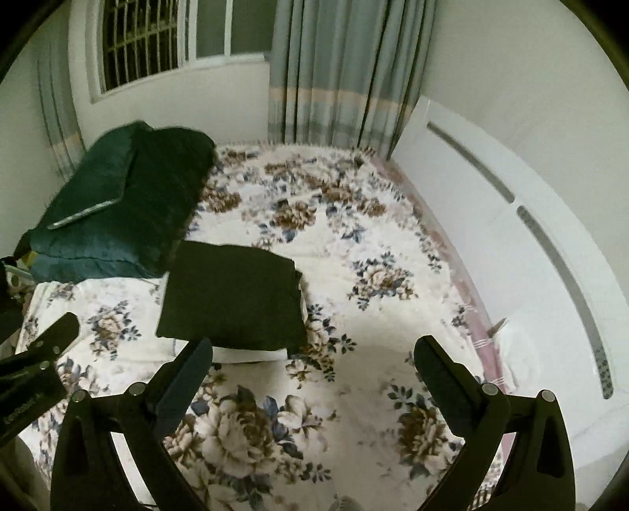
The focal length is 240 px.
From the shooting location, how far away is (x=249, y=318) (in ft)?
1.54

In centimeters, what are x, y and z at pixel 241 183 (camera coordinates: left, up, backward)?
(28.4, 35.2, -93.0)

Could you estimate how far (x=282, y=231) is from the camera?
0.79m

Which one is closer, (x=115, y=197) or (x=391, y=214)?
(x=115, y=197)

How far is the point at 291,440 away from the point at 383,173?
1.17m

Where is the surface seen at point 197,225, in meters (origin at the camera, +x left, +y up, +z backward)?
(0.396, 0.152, -0.770)

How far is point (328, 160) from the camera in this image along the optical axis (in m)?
1.12

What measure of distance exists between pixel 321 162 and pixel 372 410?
1.05m

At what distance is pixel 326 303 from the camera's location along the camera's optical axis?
64.4 cm

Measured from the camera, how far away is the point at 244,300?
0.49 m

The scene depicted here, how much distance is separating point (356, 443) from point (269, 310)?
35.8 centimetres

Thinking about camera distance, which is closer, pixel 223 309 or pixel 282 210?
pixel 223 309

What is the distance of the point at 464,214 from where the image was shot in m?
0.82

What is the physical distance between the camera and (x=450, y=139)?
34.04 inches

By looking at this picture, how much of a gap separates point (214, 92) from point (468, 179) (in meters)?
1.43

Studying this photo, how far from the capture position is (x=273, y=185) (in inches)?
36.75

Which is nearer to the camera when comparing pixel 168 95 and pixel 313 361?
pixel 313 361
